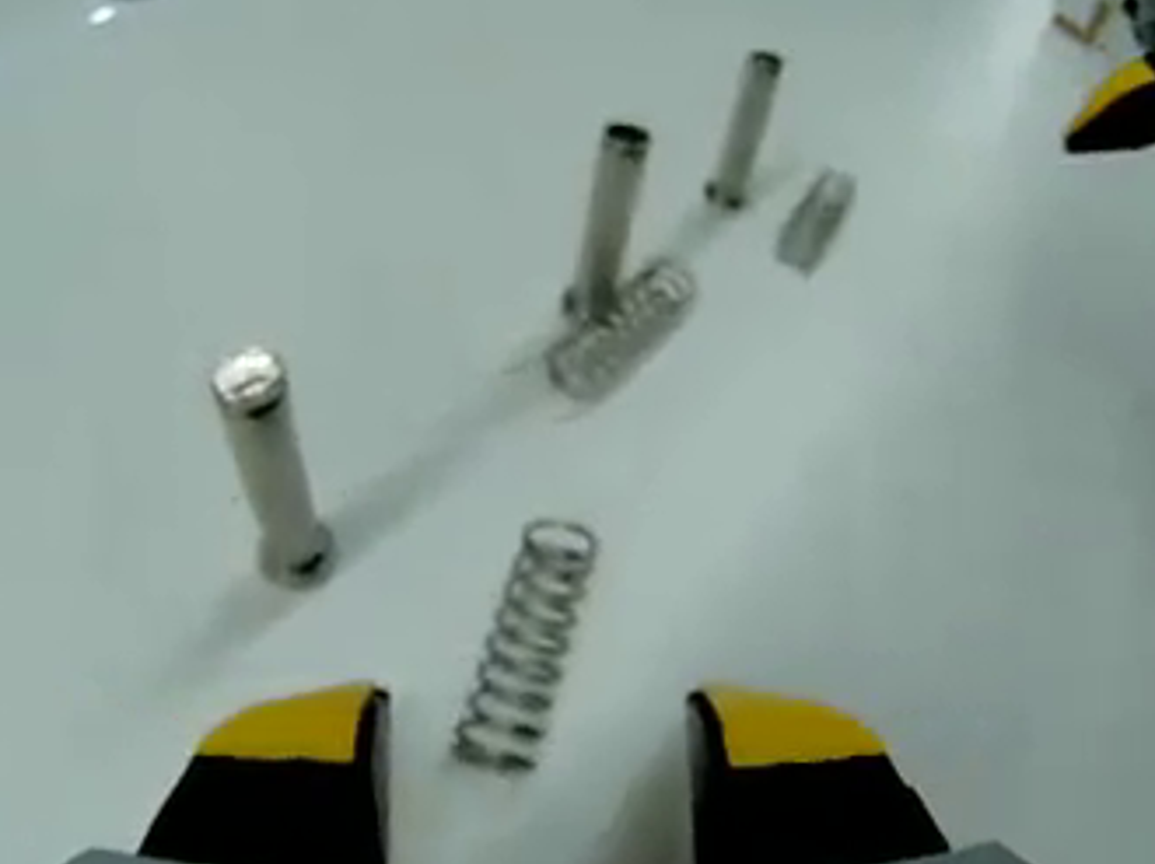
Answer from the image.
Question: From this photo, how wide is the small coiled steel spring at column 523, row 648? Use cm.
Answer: My estimate is 1.7 centimetres.

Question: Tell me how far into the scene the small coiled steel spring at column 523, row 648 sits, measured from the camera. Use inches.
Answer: It's 5.5 inches away.

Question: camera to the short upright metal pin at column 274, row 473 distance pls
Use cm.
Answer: Looks like 11.5 centimetres.

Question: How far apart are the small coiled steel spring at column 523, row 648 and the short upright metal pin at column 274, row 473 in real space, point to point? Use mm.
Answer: They're about 61 millimetres apart.

